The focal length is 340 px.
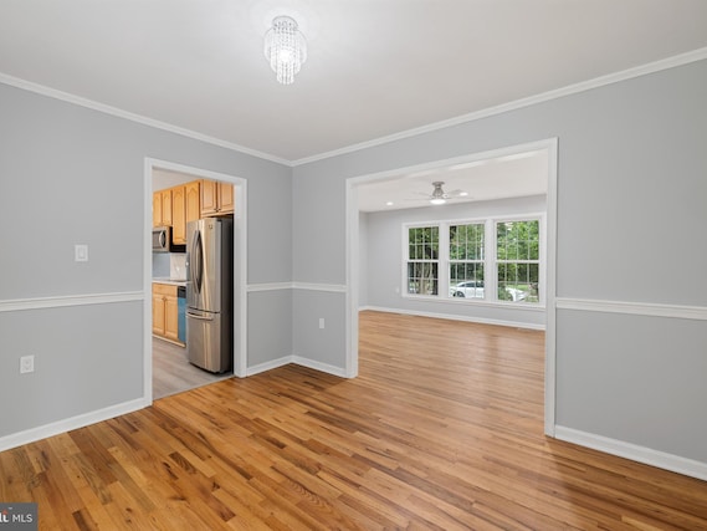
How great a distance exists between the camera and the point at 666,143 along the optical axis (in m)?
2.19

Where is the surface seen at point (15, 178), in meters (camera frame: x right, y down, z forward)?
(-2.37, -0.61, 2.36)

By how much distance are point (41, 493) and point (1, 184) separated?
1987mm

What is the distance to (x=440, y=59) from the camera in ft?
7.04

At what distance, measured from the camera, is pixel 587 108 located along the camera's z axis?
246 centimetres

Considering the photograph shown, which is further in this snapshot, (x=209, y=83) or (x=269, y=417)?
(x=269, y=417)

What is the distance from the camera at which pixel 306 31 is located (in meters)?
1.86

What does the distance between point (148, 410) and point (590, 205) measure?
12.7 ft

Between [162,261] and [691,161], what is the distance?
7.24m

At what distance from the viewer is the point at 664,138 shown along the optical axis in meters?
2.20

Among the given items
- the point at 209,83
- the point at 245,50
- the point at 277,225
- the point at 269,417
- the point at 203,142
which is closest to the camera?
the point at 245,50

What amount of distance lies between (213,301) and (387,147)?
2.59 meters

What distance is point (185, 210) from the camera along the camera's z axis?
5.07 meters

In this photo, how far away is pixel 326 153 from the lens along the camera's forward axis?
3.98 metres

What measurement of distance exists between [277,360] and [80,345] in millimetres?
2026

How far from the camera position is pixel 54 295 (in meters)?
2.52

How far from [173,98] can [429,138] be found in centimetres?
219

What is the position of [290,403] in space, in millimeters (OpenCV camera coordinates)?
(-579, 1260, 3111)

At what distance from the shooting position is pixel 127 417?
2.82 m

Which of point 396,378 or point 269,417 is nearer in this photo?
point 269,417

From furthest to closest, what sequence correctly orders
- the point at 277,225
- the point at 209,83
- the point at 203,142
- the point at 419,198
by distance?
the point at 419,198 > the point at 277,225 > the point at 203,142 > the point at 209,83

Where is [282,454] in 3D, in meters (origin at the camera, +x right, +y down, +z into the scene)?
(-0.48, 1.28, 2.30)
